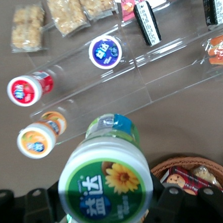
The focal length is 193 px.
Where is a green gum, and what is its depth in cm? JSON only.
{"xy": [106, 182], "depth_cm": 10.8}
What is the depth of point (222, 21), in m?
0.32
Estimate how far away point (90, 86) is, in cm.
50.6
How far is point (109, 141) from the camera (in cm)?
11.6
